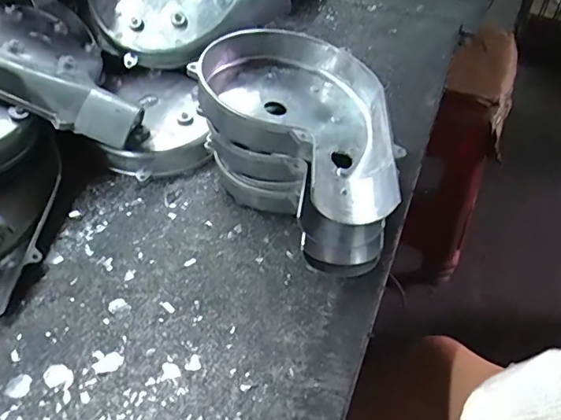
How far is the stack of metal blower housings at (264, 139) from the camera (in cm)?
43.7
